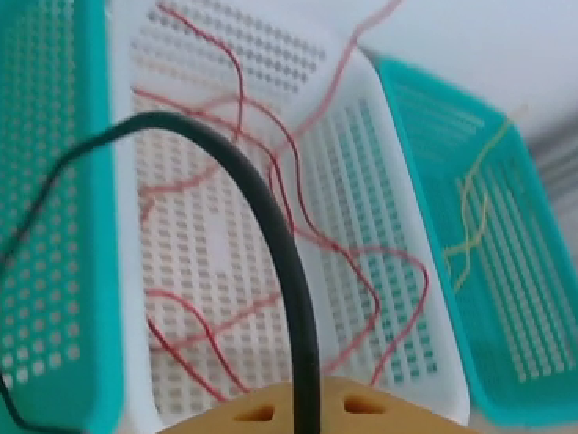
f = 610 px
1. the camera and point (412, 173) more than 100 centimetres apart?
no
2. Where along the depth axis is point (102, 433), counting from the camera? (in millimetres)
approximately 264 millimetres
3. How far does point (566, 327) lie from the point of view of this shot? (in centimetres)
approximately 65.2 centimetres
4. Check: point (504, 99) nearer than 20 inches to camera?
no
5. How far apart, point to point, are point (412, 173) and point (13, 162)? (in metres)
approximately 0.316 metres
